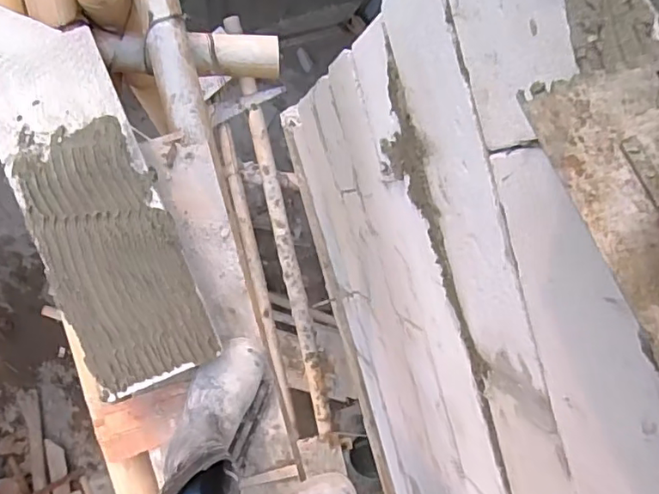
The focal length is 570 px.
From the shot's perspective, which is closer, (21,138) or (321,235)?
(21,138)

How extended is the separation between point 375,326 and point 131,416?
0.760 metres

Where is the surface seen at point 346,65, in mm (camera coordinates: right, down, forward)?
(28, -335, 1067)

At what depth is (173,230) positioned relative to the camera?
843 mm

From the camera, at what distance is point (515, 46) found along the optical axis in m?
0.547

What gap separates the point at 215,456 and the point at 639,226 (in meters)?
0.551

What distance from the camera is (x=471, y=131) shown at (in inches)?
26.99

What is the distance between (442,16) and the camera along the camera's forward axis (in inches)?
26.14

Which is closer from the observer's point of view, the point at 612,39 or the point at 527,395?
the point at 612,39

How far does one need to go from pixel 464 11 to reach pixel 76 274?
0.623 meters

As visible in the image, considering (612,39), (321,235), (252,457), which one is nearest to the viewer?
(612,39)

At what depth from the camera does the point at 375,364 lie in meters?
1.693

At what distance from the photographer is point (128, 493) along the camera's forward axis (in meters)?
0.952

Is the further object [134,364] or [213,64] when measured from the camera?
[213,64]

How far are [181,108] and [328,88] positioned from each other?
45.0 cm

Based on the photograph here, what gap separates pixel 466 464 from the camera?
1.104m

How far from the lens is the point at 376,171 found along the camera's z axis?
1.094 meters

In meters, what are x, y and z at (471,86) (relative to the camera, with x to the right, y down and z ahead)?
(0.151, -0.176, 0.652)

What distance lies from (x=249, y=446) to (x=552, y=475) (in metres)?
0.469

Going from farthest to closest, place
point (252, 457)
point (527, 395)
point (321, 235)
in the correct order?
point (321, 235) > point (252, 457) > point (527, 395)

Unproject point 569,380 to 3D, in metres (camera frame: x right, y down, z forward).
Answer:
(0.251, 0.142, 0.645)

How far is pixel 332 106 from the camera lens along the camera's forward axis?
1.276 metres

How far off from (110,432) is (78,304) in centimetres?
24.7
